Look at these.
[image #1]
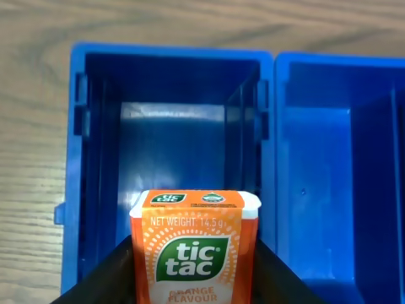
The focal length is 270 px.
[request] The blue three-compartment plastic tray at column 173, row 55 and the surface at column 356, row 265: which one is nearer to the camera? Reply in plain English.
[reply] Going with the blue three-compartment plastic tray at column 173, row 55.
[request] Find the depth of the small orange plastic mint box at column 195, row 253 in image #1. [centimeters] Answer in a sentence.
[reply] That's 7.6 cm.
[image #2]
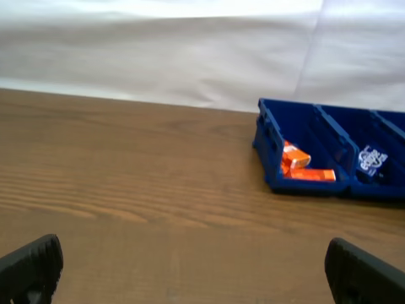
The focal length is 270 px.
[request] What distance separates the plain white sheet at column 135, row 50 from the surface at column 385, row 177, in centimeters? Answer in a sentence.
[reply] It comes to 49.4 cm.
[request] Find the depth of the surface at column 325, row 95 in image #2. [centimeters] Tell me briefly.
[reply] Around 59.7 cm.
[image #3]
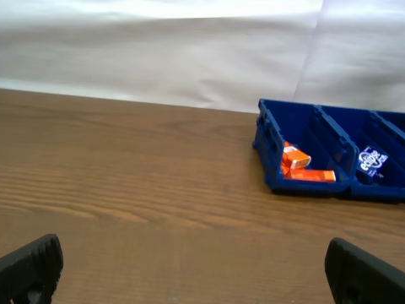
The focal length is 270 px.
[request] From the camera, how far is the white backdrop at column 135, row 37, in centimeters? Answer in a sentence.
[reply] That's 53.4 cm.
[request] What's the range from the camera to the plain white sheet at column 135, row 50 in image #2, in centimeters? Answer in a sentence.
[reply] It's about 54.7 cm away.
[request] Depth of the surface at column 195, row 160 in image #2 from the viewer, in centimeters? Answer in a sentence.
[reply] It's 43.4 cm away.
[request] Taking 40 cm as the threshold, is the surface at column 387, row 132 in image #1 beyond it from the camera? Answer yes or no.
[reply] no
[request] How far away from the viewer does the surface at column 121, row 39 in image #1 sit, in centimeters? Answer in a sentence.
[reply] Its depth is about 21.2 cm.
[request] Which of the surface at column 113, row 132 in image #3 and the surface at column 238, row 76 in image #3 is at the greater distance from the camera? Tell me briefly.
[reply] Looks like the surface at column 238, row 76 in image #3.
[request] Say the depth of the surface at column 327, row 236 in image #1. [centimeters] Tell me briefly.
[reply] Depth: 21.4 cm.
